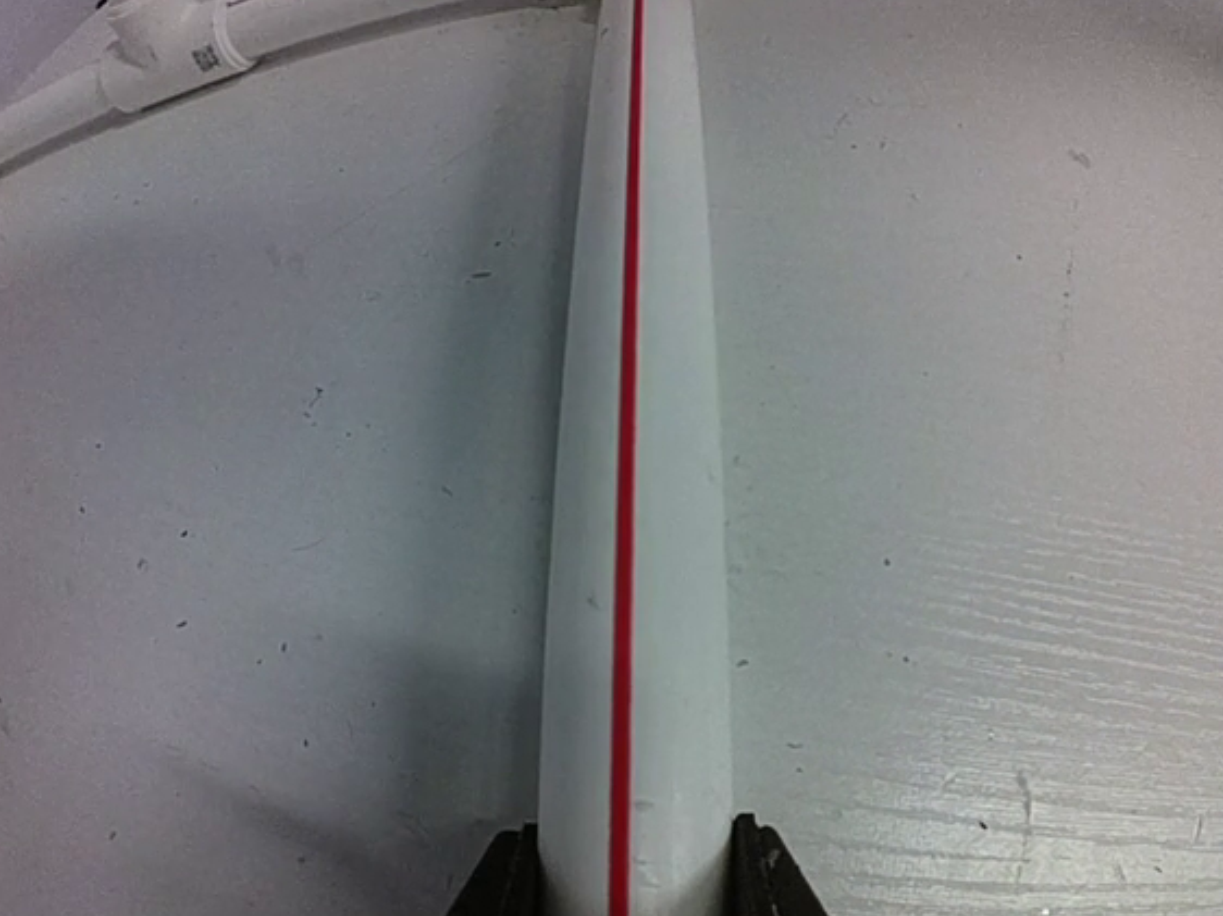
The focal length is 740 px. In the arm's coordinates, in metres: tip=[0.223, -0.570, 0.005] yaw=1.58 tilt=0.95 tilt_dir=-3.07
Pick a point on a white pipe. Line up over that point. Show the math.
White pipe: at (673, 799)
Spot straight below the gripper: (645, 855)
Offset right in the image ≈ 0.004 m
Offset up in the image ≈ 0.008 m
Image right, in the arm's axes = (cos(yaw), sin(yaw)) = (cos(1.58), sin(1.58)) = (-0.009, 1.000)
Image up, in the arm's axes = (-sin(yaw), cos(yaw)) = (-1.000, -0.009)
Move = offset right * image right + offset up * image up = 0.004 * (-0.009, 1.000) + 0.008 * (-1.000, -0.009) = (-0.008, 0.004) m
Goal = tip + move = (0.223, -0.570) + (-0.008, 0.004) = (0.215, -0.566) m
Length of the move = sqrt((-0.008)^2 + 0.004^2) = 0.009 m
Lined up already (within 0.02 m)? 0.009 < 0.02, so yes
